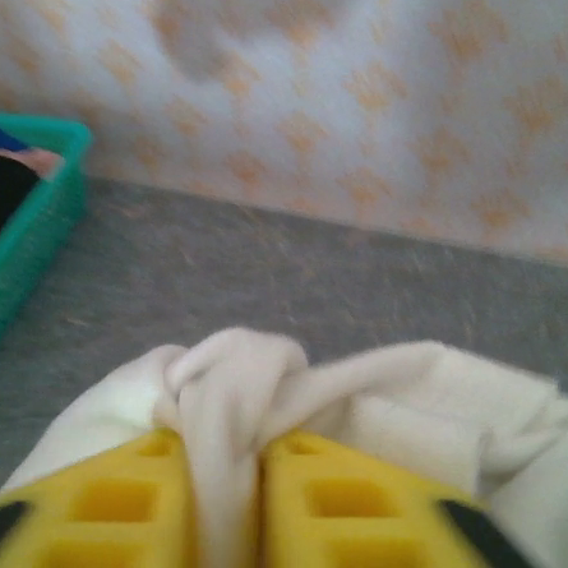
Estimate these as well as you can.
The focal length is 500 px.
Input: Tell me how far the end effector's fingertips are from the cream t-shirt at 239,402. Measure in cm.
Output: Roughly 1.3 cm.
